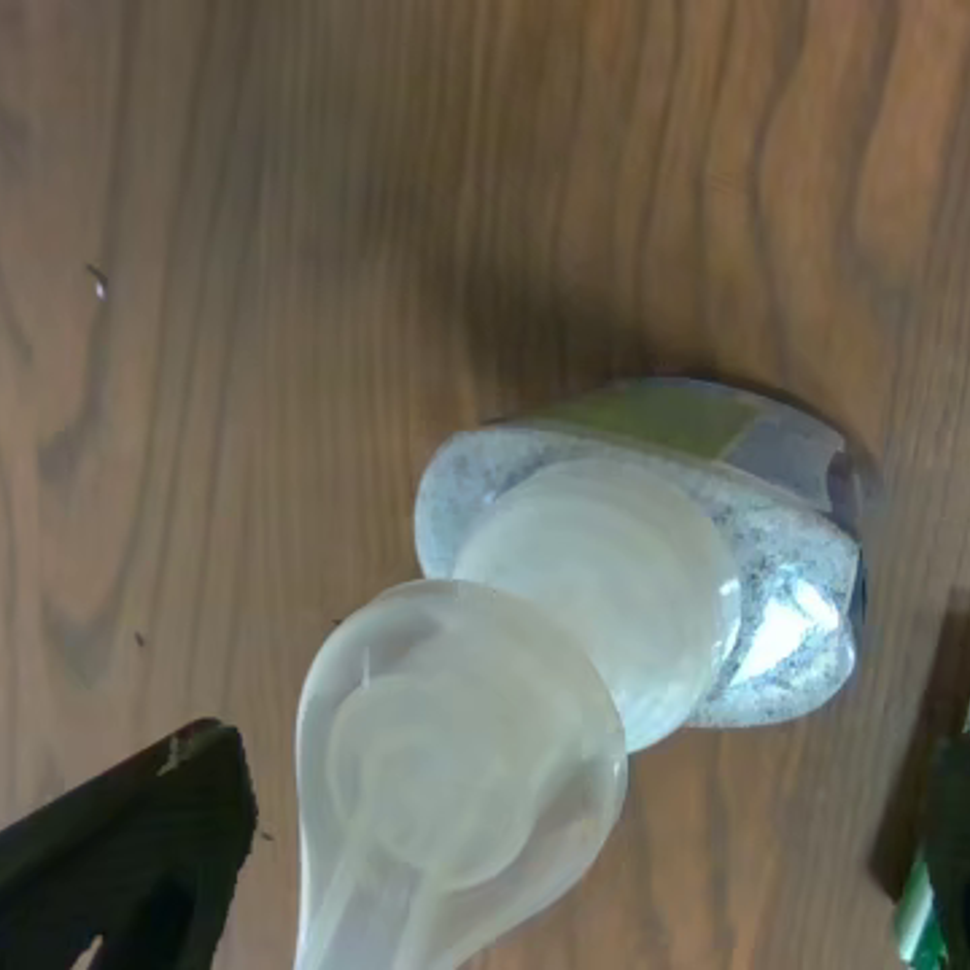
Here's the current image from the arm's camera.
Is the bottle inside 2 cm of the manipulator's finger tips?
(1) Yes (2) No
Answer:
2
